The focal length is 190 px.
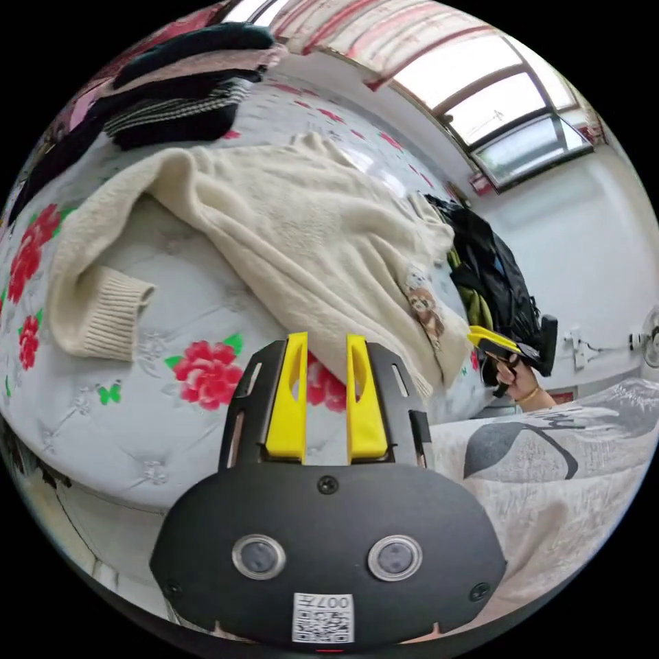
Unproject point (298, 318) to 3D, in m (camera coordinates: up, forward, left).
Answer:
(0.024, 0.262, 0.044)

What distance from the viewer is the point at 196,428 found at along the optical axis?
18.7 centimetres

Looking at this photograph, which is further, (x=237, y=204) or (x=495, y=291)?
(x=495, y=291)

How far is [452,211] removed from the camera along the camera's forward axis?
712mm

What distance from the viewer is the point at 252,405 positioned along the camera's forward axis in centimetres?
7.4

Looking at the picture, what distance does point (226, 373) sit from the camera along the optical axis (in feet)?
0.746

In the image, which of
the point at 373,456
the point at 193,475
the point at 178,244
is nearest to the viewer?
the point at 373,456

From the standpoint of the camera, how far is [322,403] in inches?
11.16

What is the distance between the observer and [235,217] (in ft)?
0.809

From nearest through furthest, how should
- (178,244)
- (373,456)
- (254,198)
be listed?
(373,456)
(178,244)
(254,198)

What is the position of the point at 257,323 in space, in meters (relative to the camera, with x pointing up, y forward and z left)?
(0.017, 0.264, 0.105)

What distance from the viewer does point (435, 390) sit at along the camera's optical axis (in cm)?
43.2

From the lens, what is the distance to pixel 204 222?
21.8 centimetres

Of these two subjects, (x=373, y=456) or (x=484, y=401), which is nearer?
(x=373, y=456)

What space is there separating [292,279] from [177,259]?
0.176 meters

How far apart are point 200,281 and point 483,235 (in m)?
1.022

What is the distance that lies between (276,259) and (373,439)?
253 millimetres

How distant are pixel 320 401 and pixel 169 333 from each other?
0.768ft

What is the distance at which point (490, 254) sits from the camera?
2.105 ft

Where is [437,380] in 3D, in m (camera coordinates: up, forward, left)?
(-0.112, 0.431, -0.265)

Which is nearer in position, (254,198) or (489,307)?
(254,198)

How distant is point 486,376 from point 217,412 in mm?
905

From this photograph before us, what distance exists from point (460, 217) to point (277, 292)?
930 millimetres
